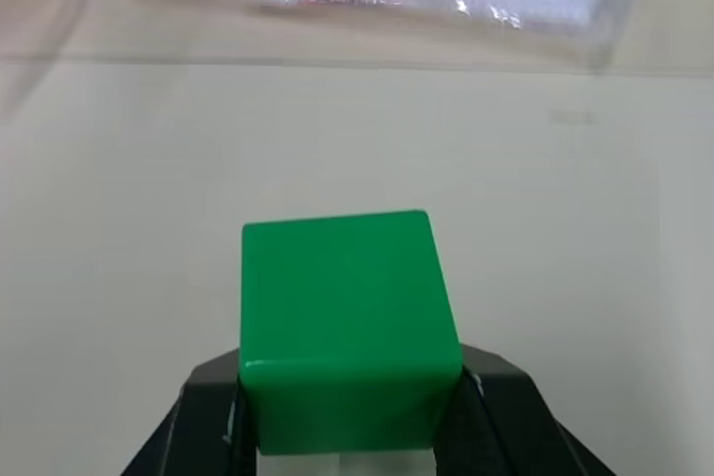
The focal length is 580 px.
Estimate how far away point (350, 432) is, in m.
0.09
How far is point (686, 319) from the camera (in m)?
0.12
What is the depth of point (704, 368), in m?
0.11
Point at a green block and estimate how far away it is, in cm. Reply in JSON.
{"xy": [350, 345], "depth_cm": 7.7}
